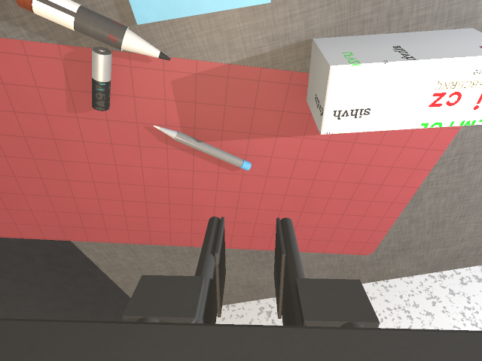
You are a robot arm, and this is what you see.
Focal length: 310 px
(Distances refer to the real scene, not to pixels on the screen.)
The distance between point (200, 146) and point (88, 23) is 13.1 cm.
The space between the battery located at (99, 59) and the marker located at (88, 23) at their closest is 0.6 cm.
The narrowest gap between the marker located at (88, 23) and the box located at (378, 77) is 11.2 cm.
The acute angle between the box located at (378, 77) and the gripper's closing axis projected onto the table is 2 deg.
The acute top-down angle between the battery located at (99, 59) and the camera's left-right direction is 72 deg.
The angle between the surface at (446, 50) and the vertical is 0 deg.
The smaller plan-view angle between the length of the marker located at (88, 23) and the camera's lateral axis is 26 deg.
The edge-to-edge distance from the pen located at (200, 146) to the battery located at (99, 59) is 4.0 cm.
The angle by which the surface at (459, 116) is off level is 0 deg.
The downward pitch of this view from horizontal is 48 deg.
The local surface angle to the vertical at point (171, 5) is 90 deg.
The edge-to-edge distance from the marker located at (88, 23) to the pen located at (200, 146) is 6.5 cm.
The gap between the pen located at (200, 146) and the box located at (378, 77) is 8.4 cm.
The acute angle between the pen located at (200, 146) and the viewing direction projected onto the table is 58 deg.
